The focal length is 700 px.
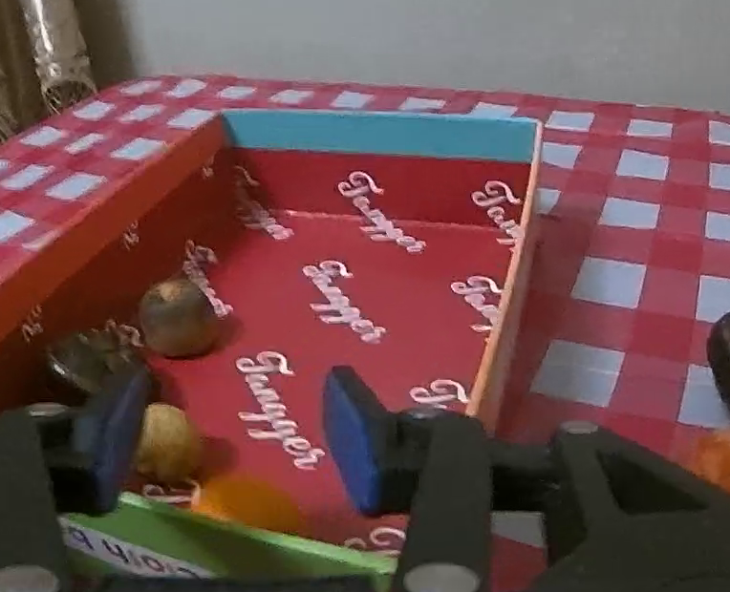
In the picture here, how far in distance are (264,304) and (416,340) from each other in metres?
0.072

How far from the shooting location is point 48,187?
0.441 metres

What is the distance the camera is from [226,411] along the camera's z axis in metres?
0.253

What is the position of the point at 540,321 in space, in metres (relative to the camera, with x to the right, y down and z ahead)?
(0.072, 0.011, 0.286)

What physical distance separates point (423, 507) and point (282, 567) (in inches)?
2.61

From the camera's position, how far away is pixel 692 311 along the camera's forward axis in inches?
10.97

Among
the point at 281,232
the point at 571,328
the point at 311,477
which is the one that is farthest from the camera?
the point at 281,232

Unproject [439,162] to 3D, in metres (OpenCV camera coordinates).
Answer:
(0.036, -0.063, 0.337)

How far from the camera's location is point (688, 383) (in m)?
0.245

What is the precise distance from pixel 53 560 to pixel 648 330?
25.7 centimetres

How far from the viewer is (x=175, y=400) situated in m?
0.258

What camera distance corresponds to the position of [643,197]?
36.4cm

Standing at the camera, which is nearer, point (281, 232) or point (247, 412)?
point (247, 412)

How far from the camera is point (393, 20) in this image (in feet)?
1.870

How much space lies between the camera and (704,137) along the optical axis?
1.371 ft

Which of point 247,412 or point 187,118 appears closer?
point 247,412

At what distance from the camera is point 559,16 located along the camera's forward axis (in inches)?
19.90

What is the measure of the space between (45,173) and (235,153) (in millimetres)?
184

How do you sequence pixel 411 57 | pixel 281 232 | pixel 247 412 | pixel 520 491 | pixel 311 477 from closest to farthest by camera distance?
pixel 520 491
pixel 311 477
pixel 247 412
pixel 281 232
pixel 411 57

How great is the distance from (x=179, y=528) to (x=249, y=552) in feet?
0.050

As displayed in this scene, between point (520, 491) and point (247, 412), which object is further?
point (247, 412)

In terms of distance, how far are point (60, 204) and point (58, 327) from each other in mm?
190

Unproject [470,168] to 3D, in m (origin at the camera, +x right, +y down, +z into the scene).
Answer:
(0.051, -0.059, 0.334)
